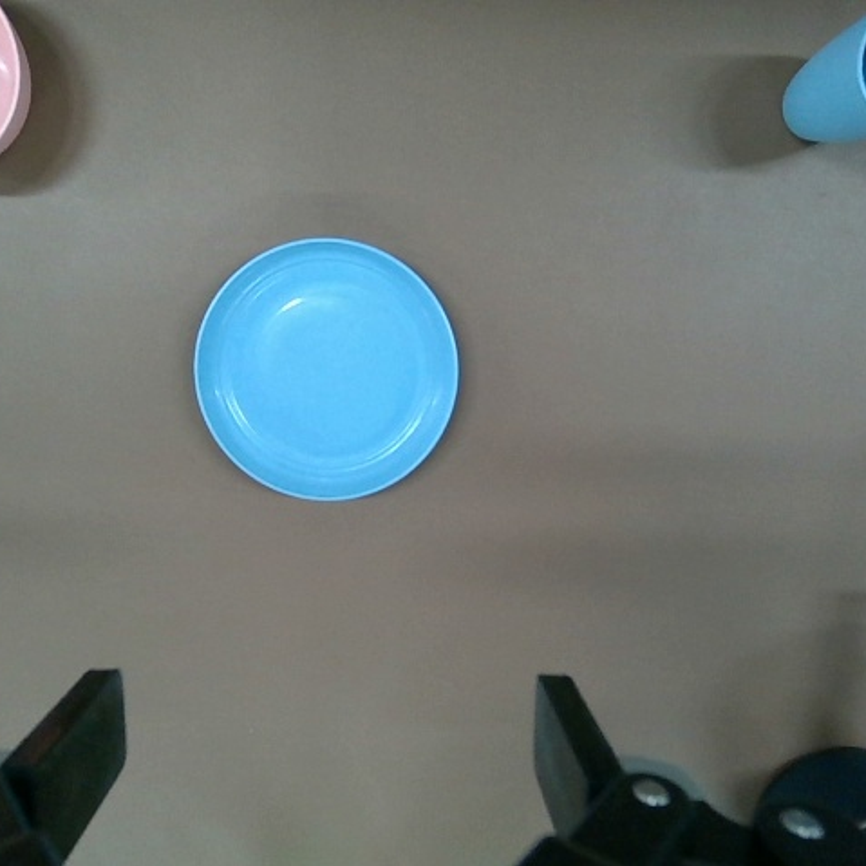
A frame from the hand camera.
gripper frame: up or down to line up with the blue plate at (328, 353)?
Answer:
Up.
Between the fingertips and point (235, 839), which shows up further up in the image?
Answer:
The fingertips.
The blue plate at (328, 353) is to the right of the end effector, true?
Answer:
no
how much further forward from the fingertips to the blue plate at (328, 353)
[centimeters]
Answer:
39.2 cm.
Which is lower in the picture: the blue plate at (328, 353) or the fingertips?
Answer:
The fingertips.
